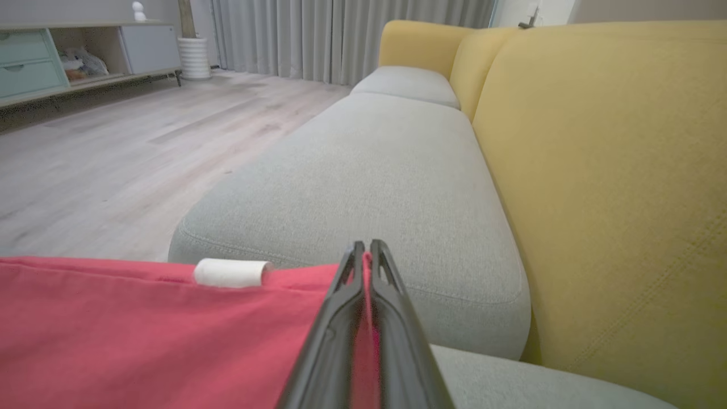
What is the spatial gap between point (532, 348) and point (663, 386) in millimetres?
152

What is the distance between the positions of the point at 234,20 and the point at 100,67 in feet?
5.342

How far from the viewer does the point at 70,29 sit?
1.737m

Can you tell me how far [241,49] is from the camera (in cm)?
310.8

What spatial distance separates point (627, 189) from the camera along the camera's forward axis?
31.3 cm

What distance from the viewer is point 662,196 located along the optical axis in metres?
0.270

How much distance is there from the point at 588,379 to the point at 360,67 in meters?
3.337

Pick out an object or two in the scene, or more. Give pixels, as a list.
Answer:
- small white rolled tag (230, 273)

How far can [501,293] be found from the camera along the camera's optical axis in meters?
0.366

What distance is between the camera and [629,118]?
0.333m

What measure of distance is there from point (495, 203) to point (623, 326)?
287 millimetres

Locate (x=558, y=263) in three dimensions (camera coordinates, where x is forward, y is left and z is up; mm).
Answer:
(405, -285, -54)

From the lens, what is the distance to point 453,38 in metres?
2.022

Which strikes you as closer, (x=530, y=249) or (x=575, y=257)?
(x=575, y=257)

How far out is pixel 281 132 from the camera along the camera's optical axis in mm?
1715

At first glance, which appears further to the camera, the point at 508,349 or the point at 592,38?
the point at 592,38

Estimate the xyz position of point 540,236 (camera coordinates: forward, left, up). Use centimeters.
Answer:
(46.2, -29.5, -1.5)

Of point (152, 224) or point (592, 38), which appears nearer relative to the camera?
point (592, 38)
